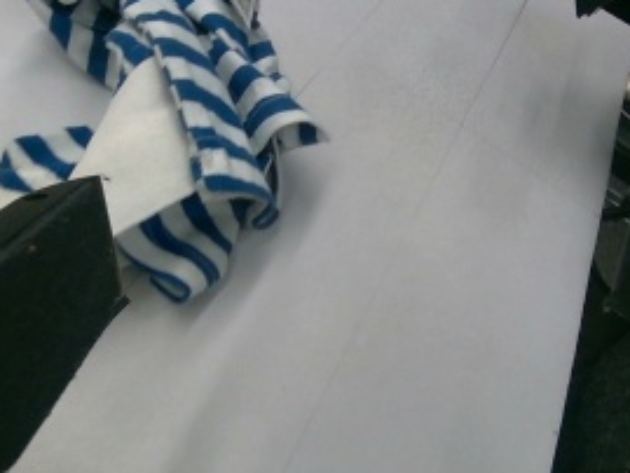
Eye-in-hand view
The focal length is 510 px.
What depth does the camera see the cloth seen at [176, 104] at? Use cm. Roughly is fine. Just the number.
Answer: 18
Please report the distance between the lens and the spot at pixel [478, 132]. Use cm. Roughly is fine. Just the number.
Answer: 33
Estimate how far the spot at pixel [478, 132] lies from the cloth seen at [176, 104] in the physical scene. Use cm. Roughly is fine. Just the number.
Answer: 22
Give me the depth of the spot at pixel [485, 200]. Use cm. Roughly is fine. Just the number.
Answer: 30
Range to the spot at pixel [598, 450]? Use cm. Roughly is fine. Just the number.
Answer: 23
Find the distance between the spot at pixel [570, 375] and the spot at pixel [485, 200]. Use cm. Roughly is fine. Just the number.
Answer: 11
